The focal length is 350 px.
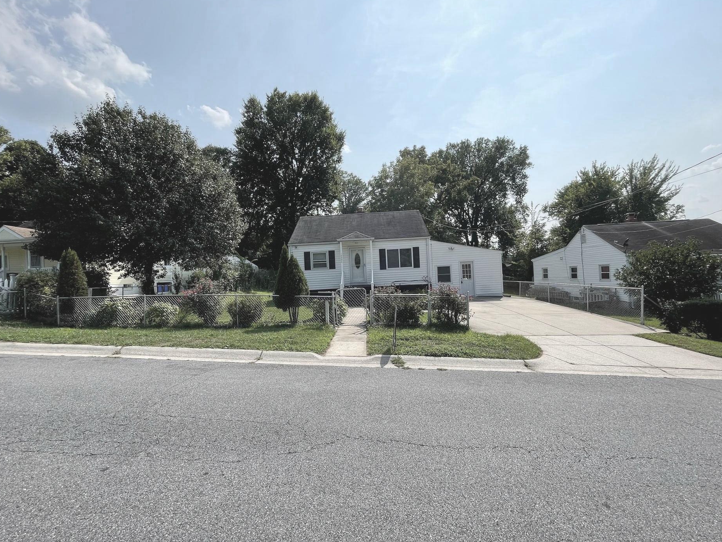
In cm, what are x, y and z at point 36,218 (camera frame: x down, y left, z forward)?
(-217, 1347, 1481)

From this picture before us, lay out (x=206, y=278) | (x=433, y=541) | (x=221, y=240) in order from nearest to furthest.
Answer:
1. (x=433, y=541)
2. (x=221, y=240)
3. (x=206, y=278)

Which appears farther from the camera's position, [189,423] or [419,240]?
[419,240]

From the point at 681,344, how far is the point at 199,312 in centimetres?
1342

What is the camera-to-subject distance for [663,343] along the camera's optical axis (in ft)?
30.0

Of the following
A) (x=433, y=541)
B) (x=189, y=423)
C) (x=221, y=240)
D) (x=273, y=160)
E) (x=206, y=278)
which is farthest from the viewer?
(x=273, y=160)

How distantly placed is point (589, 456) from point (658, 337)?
28.8 ft

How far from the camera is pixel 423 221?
2329 centimetres

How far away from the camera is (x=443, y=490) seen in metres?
2.80

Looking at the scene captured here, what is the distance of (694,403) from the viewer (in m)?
4.94

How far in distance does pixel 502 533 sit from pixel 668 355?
8341 millimetres

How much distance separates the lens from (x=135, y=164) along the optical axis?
14754 mm

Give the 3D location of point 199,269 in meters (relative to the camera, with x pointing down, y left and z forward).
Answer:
(-0.09, 9.18, 20.19)

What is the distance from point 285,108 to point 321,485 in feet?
124

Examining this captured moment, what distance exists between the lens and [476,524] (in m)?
2.39

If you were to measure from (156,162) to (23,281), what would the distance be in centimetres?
653

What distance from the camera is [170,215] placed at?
600 inches

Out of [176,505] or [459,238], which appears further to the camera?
[459,238]

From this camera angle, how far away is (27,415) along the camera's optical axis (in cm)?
424

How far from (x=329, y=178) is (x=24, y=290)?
2782cm

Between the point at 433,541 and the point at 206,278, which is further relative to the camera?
the point at 206,278

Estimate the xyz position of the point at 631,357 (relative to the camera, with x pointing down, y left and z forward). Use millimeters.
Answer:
(1916, -5994, 7757)

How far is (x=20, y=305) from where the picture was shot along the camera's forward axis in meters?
12.5
